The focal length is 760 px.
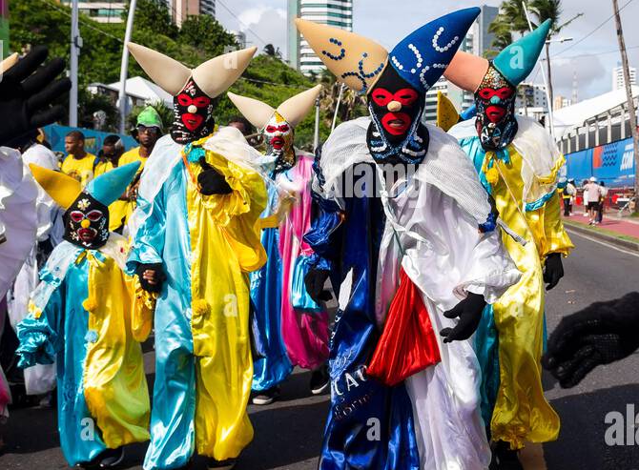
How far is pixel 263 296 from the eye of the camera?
252 inches

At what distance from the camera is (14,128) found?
5.99ft

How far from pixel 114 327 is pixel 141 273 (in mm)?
425

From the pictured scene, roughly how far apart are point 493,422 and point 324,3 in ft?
140

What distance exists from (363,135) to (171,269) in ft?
5.33

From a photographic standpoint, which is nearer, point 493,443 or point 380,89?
point 380,89

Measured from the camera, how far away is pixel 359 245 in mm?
3196

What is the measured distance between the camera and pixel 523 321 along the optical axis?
13.2 feet

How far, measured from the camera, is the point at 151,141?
6.49 meters

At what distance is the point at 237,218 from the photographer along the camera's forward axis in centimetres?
449

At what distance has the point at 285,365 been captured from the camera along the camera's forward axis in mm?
6000

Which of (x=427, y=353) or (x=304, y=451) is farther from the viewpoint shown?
(x=304, y=451)

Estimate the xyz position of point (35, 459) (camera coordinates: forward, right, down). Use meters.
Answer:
(4.60, -1.65, 1.32)

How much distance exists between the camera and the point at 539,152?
4476 millimetres

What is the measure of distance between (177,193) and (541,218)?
2.17m

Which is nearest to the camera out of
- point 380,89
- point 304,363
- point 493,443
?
point 380,89

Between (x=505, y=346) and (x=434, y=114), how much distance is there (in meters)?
1.32

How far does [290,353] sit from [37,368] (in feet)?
6.11

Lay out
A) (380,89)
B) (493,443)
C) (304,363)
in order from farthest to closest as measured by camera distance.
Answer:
(304,363)
(493,443)
(380,89)

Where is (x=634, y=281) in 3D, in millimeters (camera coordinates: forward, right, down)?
(10451, 4457, 663)

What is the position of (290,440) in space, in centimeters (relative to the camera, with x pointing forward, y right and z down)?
(472, -17, 127)

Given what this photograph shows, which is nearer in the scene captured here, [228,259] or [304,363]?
[228,259]

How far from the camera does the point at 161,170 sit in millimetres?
4358
